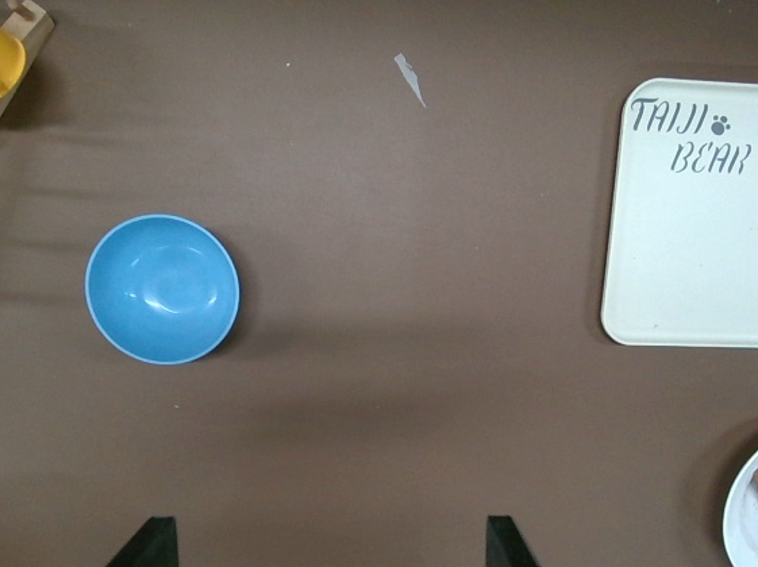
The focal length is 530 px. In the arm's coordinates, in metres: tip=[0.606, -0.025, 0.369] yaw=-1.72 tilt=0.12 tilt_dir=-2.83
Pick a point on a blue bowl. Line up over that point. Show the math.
Blue bowl: at (161, 290)
Going straight down, the gripper lands at: (336, 318)
Offset right in the picture ≈ -0.169 m
Offset up in the picture ≈ 0.034 m
Picture right, in the arm's axes = (cos(yaw), sin(yaw)) = (cos(-1.72), sin(-1.72)) = (-0.149, -0.989)
Picture up, in the arm's axes = (-sin(yaw), cos(yaw)) = (0.989, -0.149)
Move = offset right × picture right + offset up × picture up = -0.169 × (-0.149, -0.989) + 0.034 × (0.989, -0.149) = (0.059, 0.162) m
Goal = tip + move = (0.606, -0.025) + (0.059, 0.162) = (0.665, 0.137) m
Distance to move = √(0.059² + 0.162²) = 0.172 m
Lined up before moving (within 0.02 m)? 0.172 ≥ 0.02, so no
